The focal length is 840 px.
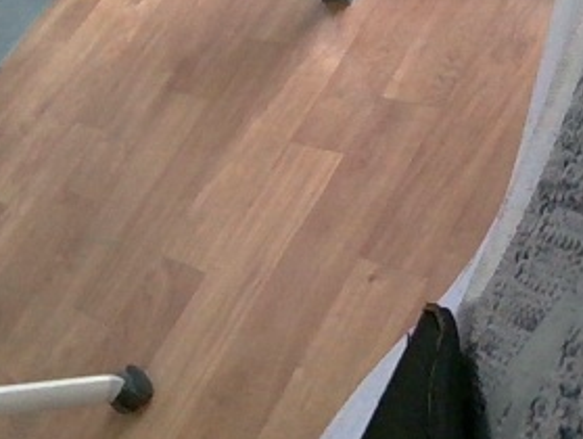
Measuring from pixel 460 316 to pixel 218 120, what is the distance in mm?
1337

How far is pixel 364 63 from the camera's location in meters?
1.297

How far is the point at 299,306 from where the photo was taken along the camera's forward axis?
1.081 m

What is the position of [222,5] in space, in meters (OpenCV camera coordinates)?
(-0.133, -0.419, 1.630)

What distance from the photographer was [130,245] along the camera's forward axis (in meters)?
1.340

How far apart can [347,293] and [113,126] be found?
70.9cm

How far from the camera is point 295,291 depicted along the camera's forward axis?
1102 mm

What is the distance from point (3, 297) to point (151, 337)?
372mm

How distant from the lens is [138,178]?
143.3 centimetres

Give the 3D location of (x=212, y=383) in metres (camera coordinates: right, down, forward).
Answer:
(-0.097, 0.205, 1.087)

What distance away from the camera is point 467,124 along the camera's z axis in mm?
1111

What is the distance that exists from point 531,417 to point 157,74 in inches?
62.33

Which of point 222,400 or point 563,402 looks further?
point 222,400

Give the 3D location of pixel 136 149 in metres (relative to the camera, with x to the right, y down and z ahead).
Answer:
(-0.266, -0.124, 1.488)

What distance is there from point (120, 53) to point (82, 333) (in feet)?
2.219

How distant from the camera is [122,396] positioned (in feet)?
3.670

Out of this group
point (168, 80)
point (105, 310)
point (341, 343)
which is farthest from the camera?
point (168, 80)

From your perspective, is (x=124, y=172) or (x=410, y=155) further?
(x=124, y=172)

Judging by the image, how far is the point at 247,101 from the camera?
1401 mm

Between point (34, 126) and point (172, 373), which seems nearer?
point (172, 373)

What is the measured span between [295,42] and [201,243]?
1.323 ft

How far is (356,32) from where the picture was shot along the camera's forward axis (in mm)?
1357

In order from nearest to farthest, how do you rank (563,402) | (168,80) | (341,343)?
(563,402), (341,343), (168,80)
